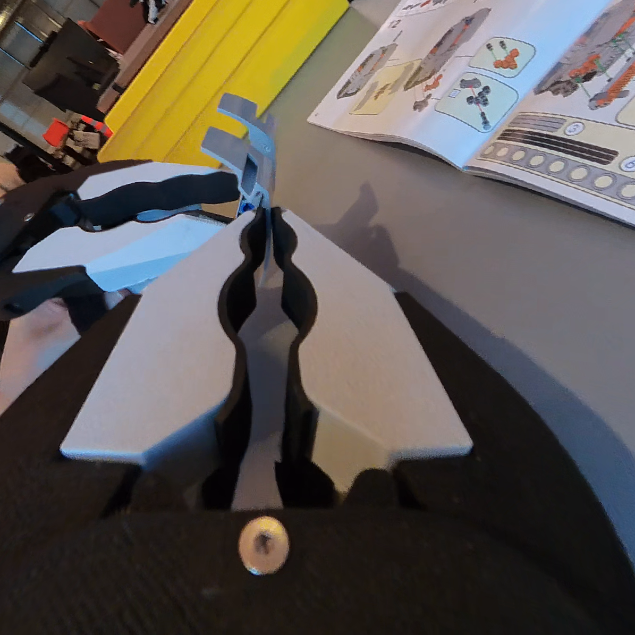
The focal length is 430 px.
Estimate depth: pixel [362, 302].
95 mm
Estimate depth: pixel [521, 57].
186 mm
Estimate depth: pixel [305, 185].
285 mm
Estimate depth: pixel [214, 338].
84 mm
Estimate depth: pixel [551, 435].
75 mm
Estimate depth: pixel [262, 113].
407 mm
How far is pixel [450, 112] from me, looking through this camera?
195 mm
